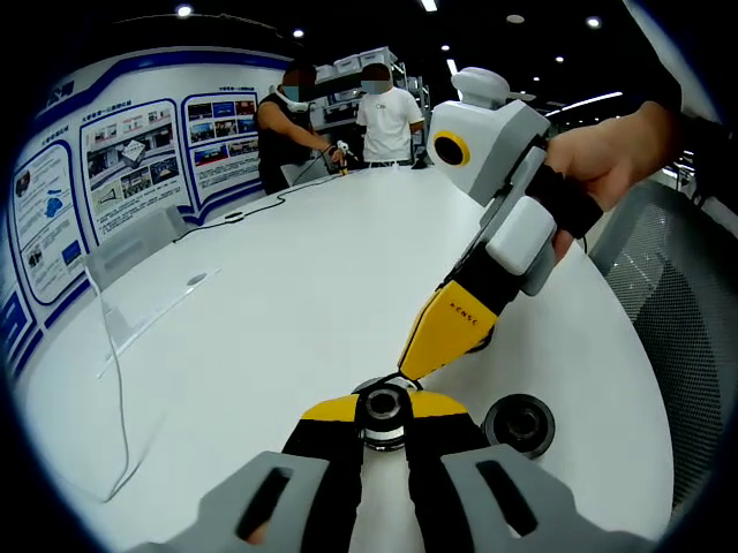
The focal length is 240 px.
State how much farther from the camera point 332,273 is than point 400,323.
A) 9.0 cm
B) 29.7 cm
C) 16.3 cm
A)
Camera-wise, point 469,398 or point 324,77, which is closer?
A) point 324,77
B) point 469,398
B)
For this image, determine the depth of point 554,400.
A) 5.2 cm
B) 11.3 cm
B)
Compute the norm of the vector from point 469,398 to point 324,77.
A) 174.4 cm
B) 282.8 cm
B)
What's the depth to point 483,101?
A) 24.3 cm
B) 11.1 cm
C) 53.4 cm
B)
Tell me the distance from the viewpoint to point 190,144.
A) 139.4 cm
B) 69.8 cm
A)
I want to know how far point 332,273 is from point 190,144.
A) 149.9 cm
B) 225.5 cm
B)
